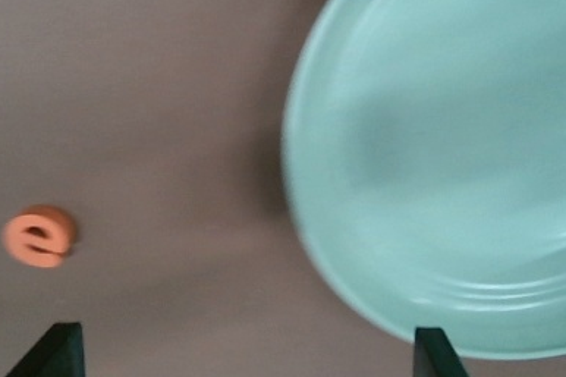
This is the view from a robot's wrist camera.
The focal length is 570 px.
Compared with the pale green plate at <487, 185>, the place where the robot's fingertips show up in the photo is lower.
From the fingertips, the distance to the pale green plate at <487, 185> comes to 0.121 m.
